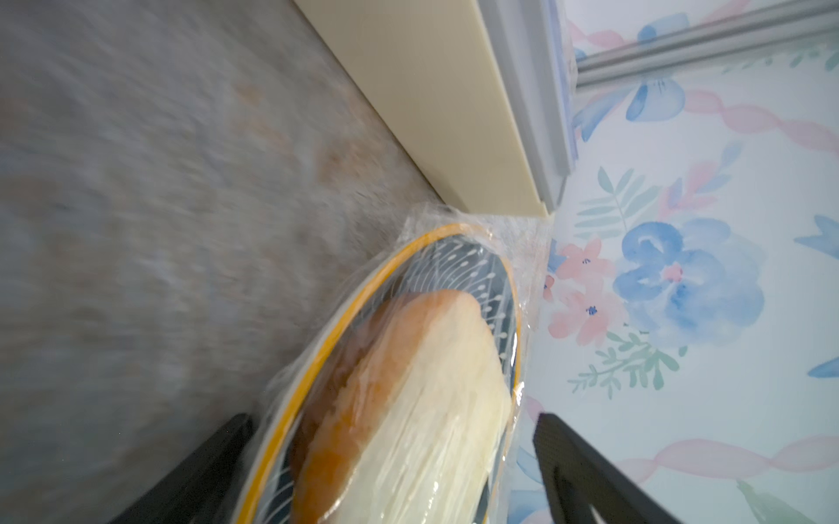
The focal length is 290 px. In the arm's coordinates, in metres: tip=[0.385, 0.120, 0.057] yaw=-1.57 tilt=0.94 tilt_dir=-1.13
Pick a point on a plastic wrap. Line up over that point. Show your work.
Plastic wrap: at (383, 437)
Spot straight below the gripper: (403, 429)
Offset right in the image ≈ -0.008 m
Offset up in the image ≈ 0.000 m
Image right, in the arm's axes = (cos(yaw), sin(yaw)) = (cos(-1.57), sin(-1.57)) = (0.001, -1.000)
Image up, in the arm's axes = (-sin(yaw), cos(yaw)) = (1.000, 0.001)
Move = offset right × image right + offset up × image up = -0.008 × (0.001, -1.000) + 0.000 × (1.000, 0.001) = (0.000, 0.008) m
Goal = tip + move = (0.385, 0.120) + (0.000, 0.008) = (0.385, 0.128) m
Distance to move = √(0.000² + 0.008²) = 0.008 m
Lined up already (within 0.02 m)? 0.008 < 0.02, so yes
